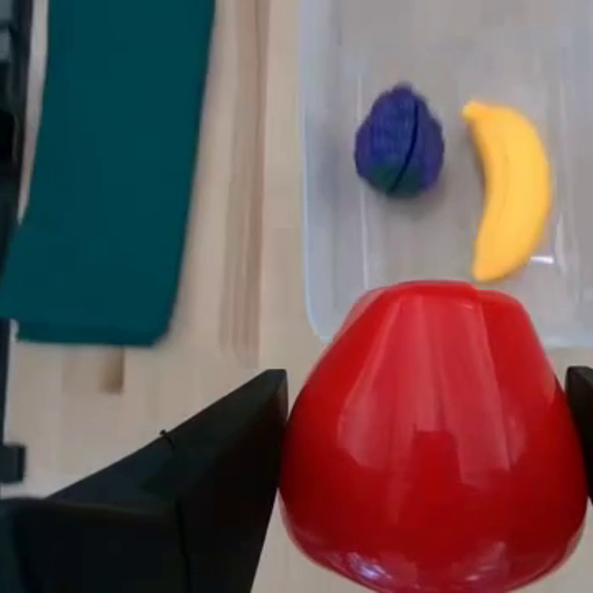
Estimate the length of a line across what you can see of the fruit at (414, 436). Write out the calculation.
Physical size ≈ 4.9 cm
Opposite edges: (285, 436), (577, 436)
Size in pixels = 577 - 285 = 292 px
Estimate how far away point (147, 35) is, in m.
0.346
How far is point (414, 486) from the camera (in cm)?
7.6
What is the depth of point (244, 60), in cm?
34.3
